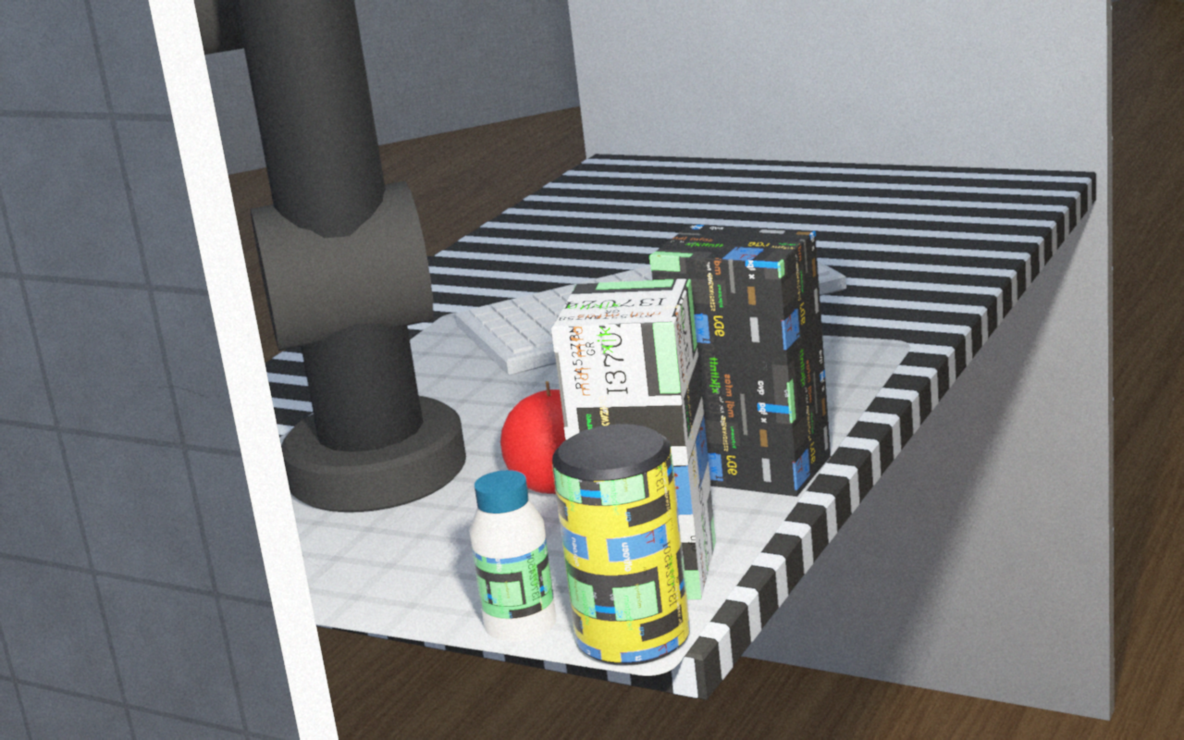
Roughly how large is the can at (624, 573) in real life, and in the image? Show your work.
Real size: about 13.4 cm
Edges: (608, 425), (635, 664)
Size in the image = sqrt((635 - 608)^2 + (664 - 425)^2) = 241 px
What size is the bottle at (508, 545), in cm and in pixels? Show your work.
Real size: about 10.0 cm
Edges: (498, 471), (523, 640)
Size in the image = sqrt((523 - 498)^2 + (640 - 471)^2) = 171 px
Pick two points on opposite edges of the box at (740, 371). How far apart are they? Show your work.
Real size: about 17.3 cm
Edges: (731, 227), (749, 490)
Size in the image = sqrt((749 - 731)^2 + (490 - 227)^2) = 264 px
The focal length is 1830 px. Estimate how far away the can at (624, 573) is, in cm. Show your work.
Depth = focal length * real size / size in the image = 1830 * 13.4 / 241 = 101.8 cm
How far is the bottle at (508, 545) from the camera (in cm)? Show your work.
Depth = focal length * real size / size in the image = 1830 * 10.0 / 171 = 107.0 cm
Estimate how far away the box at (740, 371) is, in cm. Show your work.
Depth = focal length * real size / size in the image = 1830 * 17.3 / 264 = 119.9 cm
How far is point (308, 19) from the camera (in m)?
1.140
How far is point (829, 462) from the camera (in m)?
1.231
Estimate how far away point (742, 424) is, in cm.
118.4
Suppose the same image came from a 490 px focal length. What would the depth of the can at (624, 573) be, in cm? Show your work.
Depth = focal length * real size / size in the image = 490 * 13.4 / 241 = 27.2 cm
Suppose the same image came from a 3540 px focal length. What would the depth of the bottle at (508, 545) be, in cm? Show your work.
Depth = focal length * real size / size in the image = 3540 * 10.0 / 171 = 207.0 cm
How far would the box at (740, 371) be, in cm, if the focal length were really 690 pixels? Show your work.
Depth = focal length * real size / size in the image = 690 * 17.3 / 264 = 45.2 cm
